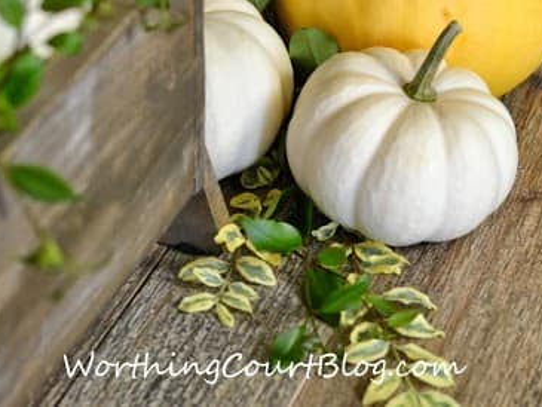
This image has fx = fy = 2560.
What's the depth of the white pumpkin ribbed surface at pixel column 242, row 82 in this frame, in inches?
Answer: I'd estimate 44.7 in.
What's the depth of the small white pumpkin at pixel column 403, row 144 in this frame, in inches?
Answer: I'd estimate 43.0 in.
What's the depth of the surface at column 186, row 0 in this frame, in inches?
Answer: I'd estimate 41.9 in.
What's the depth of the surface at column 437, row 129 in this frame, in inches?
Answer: I'd estimate 43.3 in.
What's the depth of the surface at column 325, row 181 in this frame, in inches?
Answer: I'd estimate 43.4 in.
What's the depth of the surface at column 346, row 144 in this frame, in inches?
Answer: I'd estimate 43.1 in.
